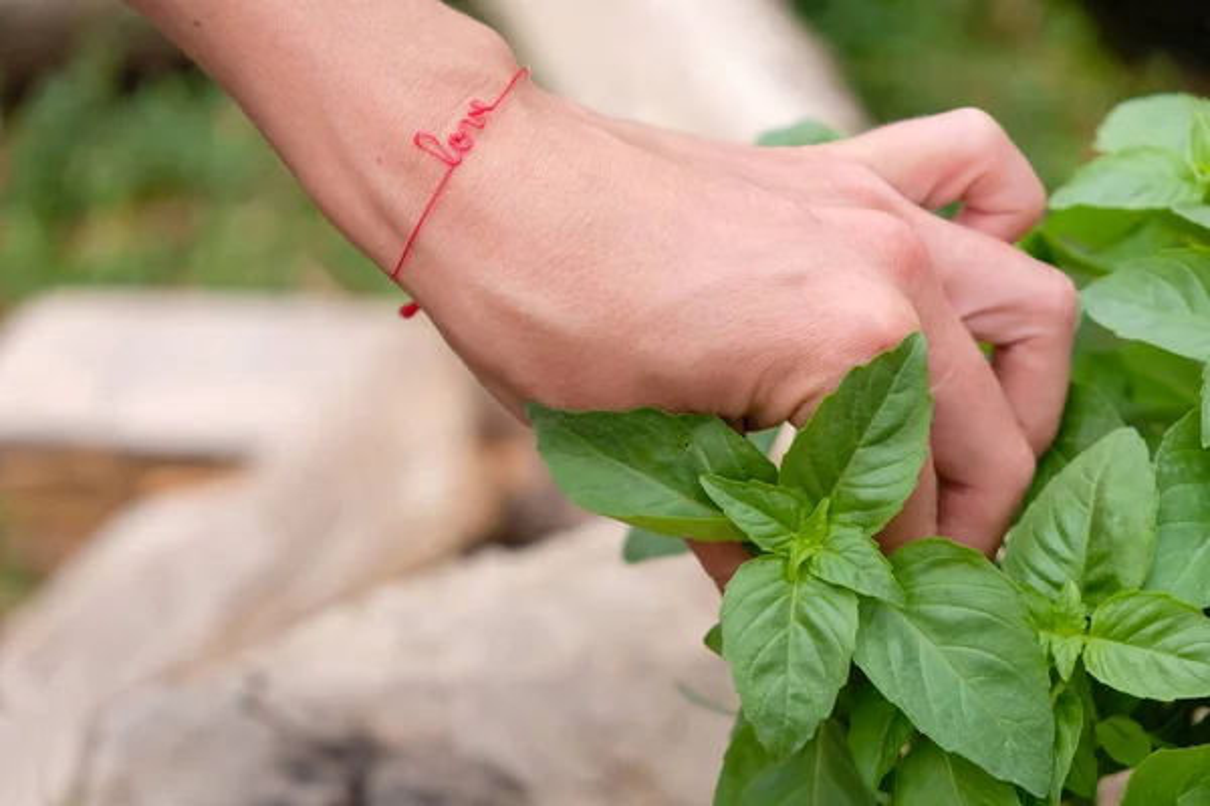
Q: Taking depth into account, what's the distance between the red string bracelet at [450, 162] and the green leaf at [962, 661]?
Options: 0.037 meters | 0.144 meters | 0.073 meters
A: 0.144 meters
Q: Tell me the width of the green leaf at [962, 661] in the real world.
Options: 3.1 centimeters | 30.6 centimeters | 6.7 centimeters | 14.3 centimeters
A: 3.1 centimeters
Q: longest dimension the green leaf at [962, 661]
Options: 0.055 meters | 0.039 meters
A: 0.055 meters
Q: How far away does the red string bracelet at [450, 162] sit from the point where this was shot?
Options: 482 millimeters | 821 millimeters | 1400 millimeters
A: 482 millimeters
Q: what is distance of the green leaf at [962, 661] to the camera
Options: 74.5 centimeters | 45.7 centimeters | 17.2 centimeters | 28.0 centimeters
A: 45.7 centimeters
